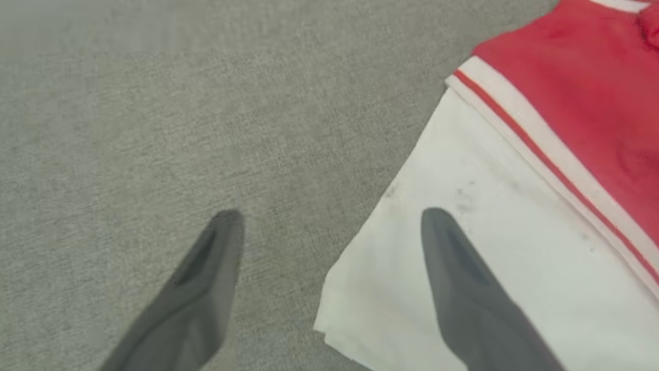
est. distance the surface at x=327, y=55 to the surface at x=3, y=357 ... 0.194 m
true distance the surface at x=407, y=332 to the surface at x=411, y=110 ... 0.100 m
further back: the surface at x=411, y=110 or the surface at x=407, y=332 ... The surface at x=411, y=110
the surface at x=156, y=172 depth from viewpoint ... 0.207 m
